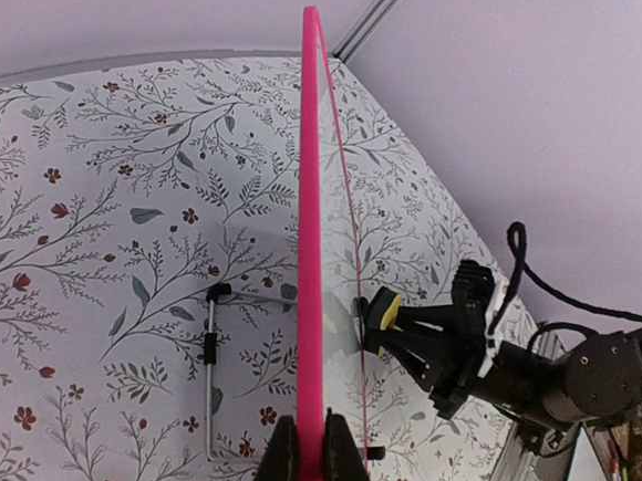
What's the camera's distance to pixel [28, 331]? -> Approximately 8.6 inches.
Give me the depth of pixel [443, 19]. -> Approximately 24.3 inches.
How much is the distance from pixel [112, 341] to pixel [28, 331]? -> Approximately 2.7 inches.
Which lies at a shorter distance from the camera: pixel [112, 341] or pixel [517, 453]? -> Pixel [112, 341].
